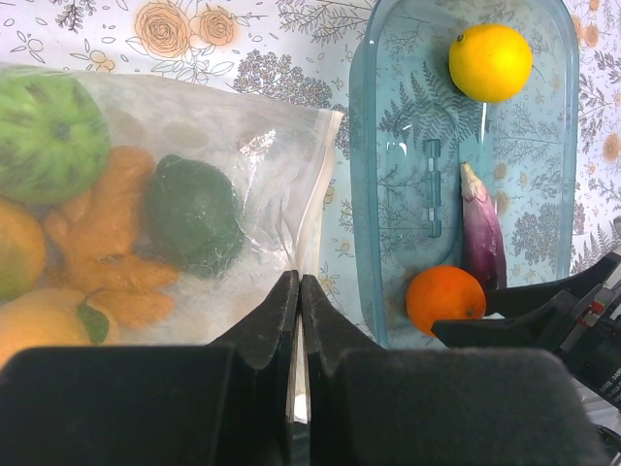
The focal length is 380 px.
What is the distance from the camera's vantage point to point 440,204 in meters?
0.419

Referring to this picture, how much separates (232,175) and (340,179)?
104mm

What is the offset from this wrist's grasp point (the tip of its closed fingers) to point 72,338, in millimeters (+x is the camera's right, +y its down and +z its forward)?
(-128, 39, 61)

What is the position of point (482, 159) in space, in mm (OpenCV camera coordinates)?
(208, -89, 438)

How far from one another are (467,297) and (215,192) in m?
0.253

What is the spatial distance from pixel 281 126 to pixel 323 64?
70 millimetres

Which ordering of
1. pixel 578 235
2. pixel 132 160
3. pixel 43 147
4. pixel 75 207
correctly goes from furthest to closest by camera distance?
pixel 578 235, pixel 132 160, pixel 75 207, pixel 43 147

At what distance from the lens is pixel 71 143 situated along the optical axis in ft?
0.793

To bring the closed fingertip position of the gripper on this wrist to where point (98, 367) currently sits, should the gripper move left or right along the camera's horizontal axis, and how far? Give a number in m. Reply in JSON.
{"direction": "left", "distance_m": 0.016}

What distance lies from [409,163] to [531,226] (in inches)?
8.66

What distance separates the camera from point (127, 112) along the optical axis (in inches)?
11.04

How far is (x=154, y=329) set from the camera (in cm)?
30.8

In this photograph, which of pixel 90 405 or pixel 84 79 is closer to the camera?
pixel 90 405

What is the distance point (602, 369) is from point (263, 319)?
0.280 metres

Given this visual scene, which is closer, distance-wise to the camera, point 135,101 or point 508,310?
point 135,101

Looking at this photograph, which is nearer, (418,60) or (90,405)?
(90,405)

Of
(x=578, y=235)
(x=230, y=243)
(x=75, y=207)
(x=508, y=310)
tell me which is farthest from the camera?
(x=578, y=235)

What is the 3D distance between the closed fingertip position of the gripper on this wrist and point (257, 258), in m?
0.193

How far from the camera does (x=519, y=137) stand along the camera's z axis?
46.0 cm

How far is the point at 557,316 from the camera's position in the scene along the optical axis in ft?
0.804

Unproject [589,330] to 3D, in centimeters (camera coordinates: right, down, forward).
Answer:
(19.3, 6.3, 25.3)

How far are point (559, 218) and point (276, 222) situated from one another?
413mm

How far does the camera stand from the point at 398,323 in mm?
418

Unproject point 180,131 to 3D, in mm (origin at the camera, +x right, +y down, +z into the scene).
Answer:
(-96, -82, 298)

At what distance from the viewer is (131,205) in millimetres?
275

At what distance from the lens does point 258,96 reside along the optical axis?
320 mm

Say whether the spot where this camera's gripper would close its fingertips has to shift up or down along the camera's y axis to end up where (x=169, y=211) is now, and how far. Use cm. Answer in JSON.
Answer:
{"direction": "up", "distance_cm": 3.7}
